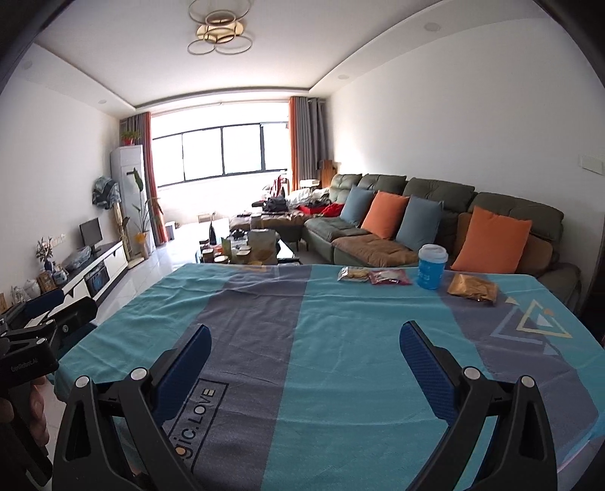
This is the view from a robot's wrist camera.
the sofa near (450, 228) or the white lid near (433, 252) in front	the white lid
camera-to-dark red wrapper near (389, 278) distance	18 inches
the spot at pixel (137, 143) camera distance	104 inches
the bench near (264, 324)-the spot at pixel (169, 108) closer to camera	the bench near (264, 324)
